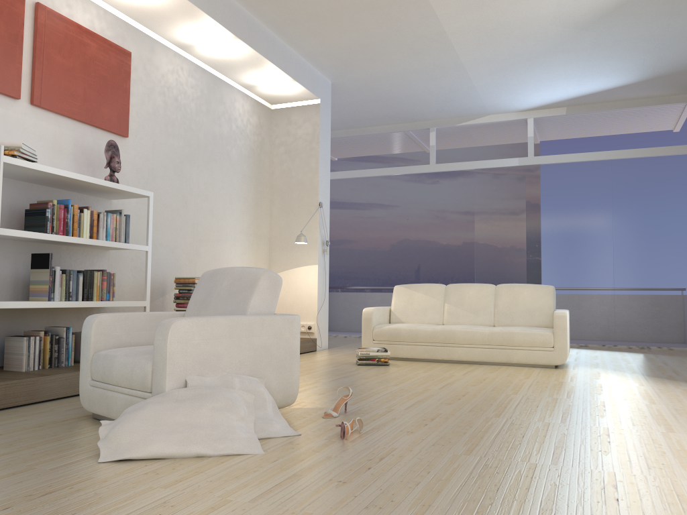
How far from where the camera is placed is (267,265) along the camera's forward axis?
778cm

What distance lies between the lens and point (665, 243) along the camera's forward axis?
8.38 meters

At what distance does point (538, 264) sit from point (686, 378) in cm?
389

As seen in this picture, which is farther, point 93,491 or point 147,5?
point 147,5

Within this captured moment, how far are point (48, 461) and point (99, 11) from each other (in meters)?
4.13

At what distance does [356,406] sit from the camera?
12.3ft

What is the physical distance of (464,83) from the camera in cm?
804

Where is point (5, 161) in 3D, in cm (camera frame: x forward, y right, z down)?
(379, -215, -61)

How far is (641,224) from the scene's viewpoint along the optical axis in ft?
27.9

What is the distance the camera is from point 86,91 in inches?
195

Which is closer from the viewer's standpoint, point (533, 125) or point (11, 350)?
point (11, 350)

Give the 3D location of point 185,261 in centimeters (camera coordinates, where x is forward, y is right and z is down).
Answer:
(620, -165, 5)

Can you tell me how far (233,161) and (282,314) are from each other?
161 inches

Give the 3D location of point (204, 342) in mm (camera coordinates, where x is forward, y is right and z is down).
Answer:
(2916, -679, 416)

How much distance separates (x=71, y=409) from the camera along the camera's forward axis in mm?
3527

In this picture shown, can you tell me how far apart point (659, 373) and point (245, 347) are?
14.1 feet

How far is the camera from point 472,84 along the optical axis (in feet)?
26.5

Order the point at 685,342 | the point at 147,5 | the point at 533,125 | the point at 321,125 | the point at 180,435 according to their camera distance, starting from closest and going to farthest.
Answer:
the point at 180,435 < the point at 147,5 < the point at 321,125 < the point at 685,342 < the point at 533,125

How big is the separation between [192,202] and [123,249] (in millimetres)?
1378

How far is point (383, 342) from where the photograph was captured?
6.55 meters

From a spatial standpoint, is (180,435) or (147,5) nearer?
(180,435)

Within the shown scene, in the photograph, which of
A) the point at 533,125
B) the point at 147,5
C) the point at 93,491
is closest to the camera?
the point at 93,491

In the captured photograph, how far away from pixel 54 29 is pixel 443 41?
4031 millimetres
